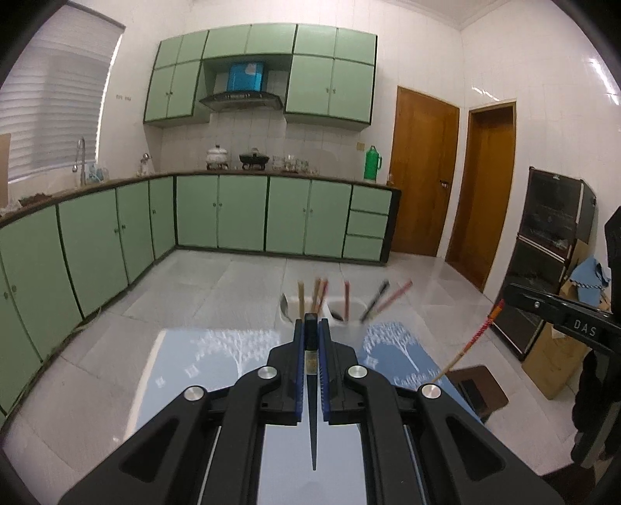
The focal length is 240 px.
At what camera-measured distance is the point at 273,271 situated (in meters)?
1.980

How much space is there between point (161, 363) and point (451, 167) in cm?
324.4

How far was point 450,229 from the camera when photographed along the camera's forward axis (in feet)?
8.665

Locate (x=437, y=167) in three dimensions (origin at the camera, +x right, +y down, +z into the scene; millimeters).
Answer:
(1553, -1181, 2447)

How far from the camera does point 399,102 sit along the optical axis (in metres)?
2.139

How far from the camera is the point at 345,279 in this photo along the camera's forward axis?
1.999 m

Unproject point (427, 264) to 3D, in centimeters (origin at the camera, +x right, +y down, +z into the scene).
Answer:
(137.2, 0.7, 257.6)

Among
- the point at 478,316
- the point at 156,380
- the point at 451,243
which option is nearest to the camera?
the point at 156,380

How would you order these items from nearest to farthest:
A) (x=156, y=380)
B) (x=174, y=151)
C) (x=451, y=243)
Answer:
(x=156, y=380) < (x=174, y=151) < (x=451, y=243)

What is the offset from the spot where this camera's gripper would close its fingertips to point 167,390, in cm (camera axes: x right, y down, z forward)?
(-24.3, 18.0, 17.7)

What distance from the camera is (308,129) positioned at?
7.503 ft

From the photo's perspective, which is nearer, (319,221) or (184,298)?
(184,298)

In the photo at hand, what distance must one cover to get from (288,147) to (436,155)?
1.769 metres

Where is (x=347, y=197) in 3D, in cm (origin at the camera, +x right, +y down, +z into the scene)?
(33.1, -59.0, 205.2)

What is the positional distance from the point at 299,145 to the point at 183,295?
1.899 m

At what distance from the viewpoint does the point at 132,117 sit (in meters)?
1.540

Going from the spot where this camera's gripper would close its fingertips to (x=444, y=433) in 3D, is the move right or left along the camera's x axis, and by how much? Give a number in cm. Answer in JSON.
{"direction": "right", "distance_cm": 3.6}

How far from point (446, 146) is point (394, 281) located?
73.81 inches

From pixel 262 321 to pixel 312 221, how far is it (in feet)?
3.643

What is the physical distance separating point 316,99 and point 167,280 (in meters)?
1.992

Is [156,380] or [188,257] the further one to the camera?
[188,257]

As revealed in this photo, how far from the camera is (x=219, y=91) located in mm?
2042

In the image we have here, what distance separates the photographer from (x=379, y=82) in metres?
2.039

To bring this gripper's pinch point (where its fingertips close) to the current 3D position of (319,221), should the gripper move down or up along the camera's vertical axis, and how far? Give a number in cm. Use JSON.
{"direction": "up", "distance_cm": 42.4}

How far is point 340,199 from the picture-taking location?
2.058 metres

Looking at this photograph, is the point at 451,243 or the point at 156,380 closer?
the point at 156,380

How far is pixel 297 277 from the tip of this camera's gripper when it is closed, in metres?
1.798
